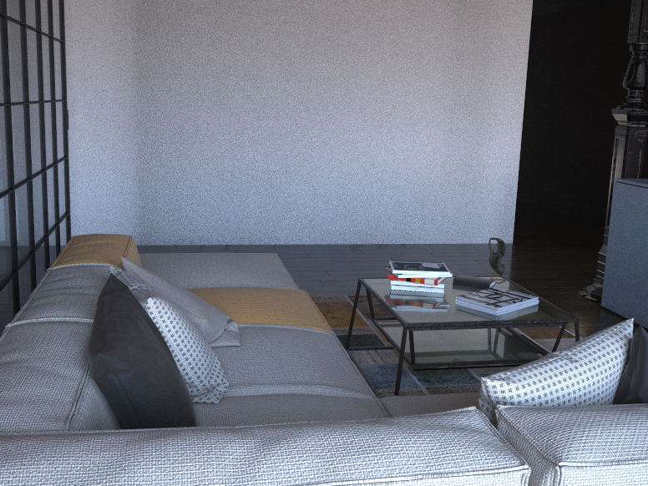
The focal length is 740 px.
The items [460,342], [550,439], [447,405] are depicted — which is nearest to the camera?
[550,439]

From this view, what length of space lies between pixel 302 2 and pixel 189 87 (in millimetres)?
1161

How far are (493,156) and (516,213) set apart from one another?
229 centimetres

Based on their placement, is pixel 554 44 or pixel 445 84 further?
pixel 554 44

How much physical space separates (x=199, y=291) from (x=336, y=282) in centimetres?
200

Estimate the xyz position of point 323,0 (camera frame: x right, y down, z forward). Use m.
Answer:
(0.00, -2.01, 6.13)

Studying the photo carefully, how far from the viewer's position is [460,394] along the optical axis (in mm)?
2316

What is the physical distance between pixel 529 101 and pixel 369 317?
250 inches

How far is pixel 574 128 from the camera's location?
8.66 m

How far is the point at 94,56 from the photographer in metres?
5.88

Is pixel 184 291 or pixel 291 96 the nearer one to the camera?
pixel 184 291

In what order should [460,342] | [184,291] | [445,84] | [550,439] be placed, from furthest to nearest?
[445,84]
[460,342]
[184,291]
[550,439]

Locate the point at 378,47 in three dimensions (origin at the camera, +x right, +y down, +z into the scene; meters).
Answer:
(0.47, -1.67, 6.29)

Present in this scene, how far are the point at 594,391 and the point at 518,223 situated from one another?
6592 mm

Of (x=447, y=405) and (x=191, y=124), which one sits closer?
(x=447, y=405)

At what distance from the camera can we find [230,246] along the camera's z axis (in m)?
6.29

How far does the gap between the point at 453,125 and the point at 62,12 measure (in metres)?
3.37

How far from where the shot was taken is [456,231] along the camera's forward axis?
6.76m

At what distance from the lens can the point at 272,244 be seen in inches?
254

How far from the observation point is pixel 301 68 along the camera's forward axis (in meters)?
6.21

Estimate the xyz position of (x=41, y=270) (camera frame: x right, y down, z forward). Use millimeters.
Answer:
(-1554, 149, 4091)

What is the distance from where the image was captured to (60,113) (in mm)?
4792

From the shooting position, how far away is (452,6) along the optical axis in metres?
6.35
